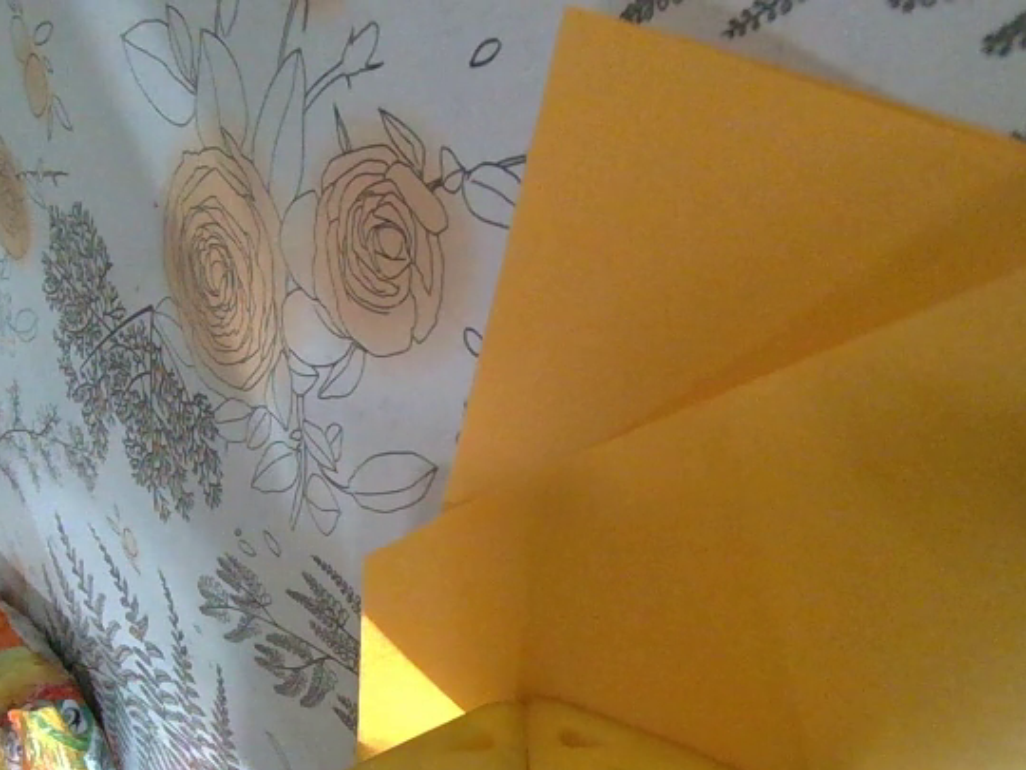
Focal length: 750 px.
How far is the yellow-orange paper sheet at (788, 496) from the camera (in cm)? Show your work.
Actual size ≈ 6.0 cm
Endpoints: (727, 761), (880, 102)
Size in pixels = √((880 - 727)² + (761 - 102)²) = 677 px
Distance = focal length · actual size / size in pixels = 750 · 6.0 / 677 = 6.6 cm
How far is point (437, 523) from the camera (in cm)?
9.6
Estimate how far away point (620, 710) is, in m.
0.08
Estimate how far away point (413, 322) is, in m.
0.09
